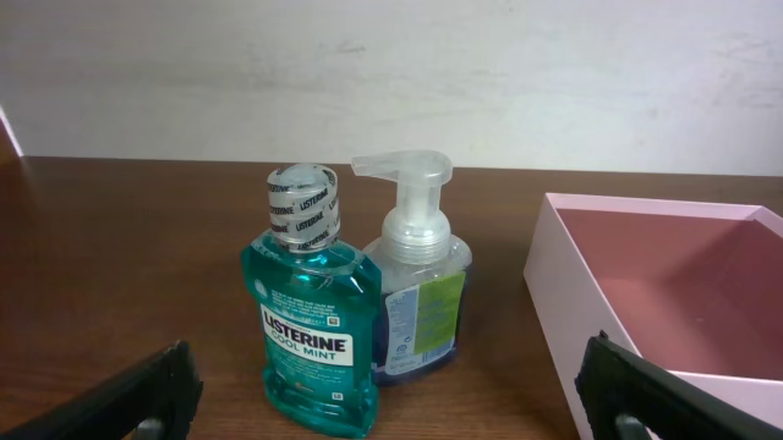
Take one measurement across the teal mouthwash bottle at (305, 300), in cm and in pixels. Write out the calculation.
True size: about 6.5 cm
Opposite edges: (257, 300), (379, 300)
Size in pixels = 379 - 257 = 122 px
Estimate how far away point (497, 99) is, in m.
0.578
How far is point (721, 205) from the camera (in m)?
0.344
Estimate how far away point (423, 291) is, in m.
0.237
